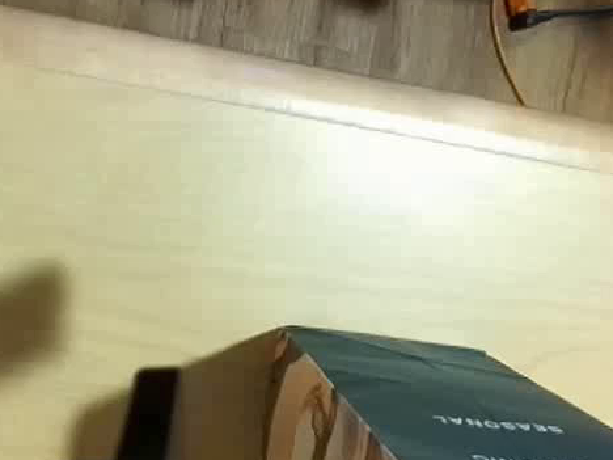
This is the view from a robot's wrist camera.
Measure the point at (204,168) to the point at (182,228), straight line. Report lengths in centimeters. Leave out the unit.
3.1
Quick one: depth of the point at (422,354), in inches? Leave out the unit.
18.1
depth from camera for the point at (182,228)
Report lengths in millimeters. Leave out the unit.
470
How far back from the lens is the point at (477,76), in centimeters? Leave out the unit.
129.0
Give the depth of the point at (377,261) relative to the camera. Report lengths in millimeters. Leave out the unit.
487
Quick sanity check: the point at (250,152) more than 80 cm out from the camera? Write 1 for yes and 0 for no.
0
